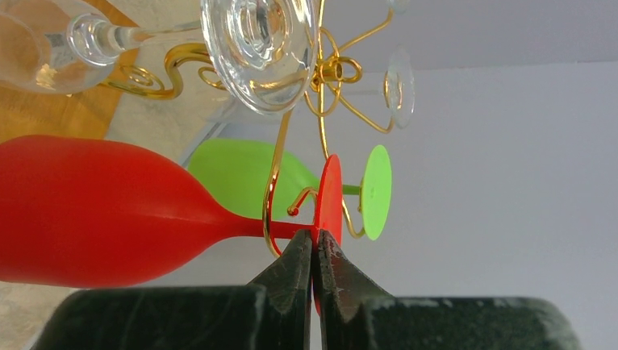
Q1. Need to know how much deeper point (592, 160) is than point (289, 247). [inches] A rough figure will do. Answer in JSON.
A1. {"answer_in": 11}

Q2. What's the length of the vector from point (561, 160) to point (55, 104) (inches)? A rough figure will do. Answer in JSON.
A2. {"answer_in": 23}

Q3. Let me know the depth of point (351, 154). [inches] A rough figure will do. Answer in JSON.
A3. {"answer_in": 21}

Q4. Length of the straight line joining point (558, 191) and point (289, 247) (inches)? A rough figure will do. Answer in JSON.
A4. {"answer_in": 16}

